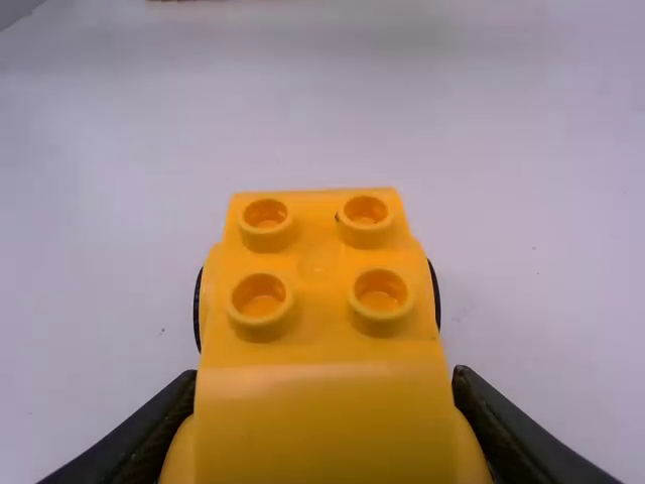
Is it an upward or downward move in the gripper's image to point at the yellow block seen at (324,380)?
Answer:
up
